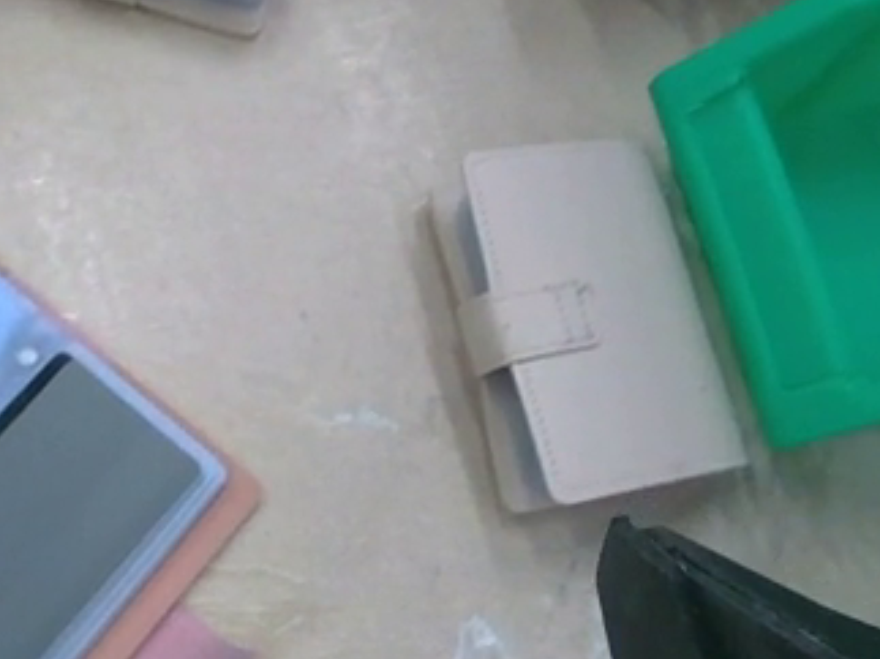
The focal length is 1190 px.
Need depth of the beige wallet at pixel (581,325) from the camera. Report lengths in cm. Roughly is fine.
34 cm
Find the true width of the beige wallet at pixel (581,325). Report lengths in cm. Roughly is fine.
7 cm
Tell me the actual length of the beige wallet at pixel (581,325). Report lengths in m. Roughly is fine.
0.10 m
